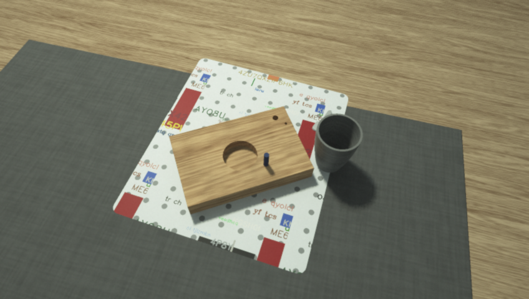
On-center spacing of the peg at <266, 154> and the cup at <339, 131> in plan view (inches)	3.9in
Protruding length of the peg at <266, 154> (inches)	1.0in
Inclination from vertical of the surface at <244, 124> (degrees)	90°
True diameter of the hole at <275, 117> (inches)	0.4in
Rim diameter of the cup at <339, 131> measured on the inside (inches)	2.2in
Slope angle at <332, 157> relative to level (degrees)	85°
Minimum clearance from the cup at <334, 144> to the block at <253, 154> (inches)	0.4in
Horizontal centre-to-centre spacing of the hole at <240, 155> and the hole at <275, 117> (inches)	3.4in
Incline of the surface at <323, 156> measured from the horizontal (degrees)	84°
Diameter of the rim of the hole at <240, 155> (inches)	2.0in
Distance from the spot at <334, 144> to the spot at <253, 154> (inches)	4.9in
